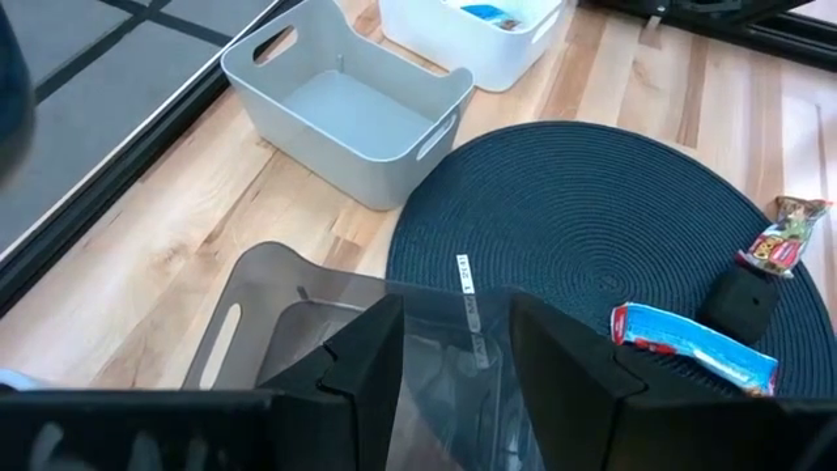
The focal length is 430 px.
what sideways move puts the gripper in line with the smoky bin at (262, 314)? 5.4 inches to the left
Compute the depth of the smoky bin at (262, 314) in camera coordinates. roughly 13.2 inches
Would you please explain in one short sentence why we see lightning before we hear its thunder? Light travels much faster than sound, so the flash reaches us first.
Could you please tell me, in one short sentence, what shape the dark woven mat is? The dark woven mat is round.
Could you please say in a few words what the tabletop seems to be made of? Light-coloured wood
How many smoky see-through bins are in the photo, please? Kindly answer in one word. One
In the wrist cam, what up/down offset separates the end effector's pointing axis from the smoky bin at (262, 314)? 4.5 inches down
